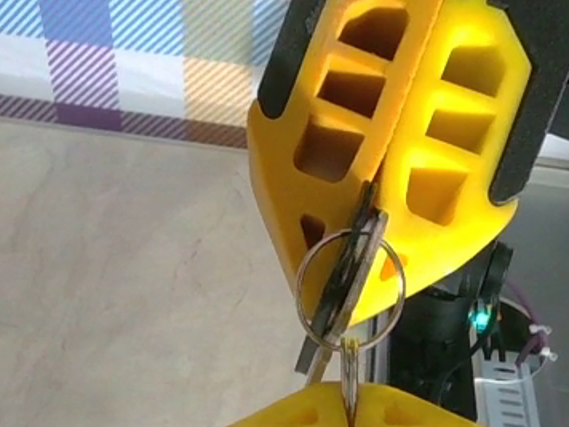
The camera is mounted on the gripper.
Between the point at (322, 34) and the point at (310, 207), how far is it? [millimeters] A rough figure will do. Somewhere around 30 millimeters.
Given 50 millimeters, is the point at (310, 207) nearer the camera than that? no
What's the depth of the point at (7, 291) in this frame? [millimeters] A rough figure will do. Around 572 millimeters.
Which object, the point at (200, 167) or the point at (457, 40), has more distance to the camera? The point at (200, 167) is deeper.
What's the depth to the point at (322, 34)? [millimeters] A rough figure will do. Looks like 109 millimeters.
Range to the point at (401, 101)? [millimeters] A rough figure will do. About 106 millimeters.
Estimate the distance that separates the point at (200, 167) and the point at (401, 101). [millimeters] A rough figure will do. Looks like 640 millimeters.
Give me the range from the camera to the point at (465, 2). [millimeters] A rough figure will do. 106 millimeters, roughly.
